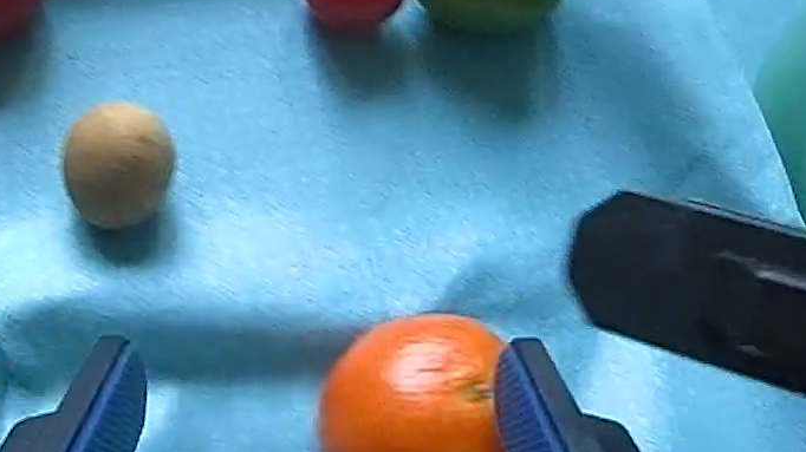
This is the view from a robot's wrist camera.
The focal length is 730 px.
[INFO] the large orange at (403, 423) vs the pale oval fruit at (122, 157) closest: The large orange
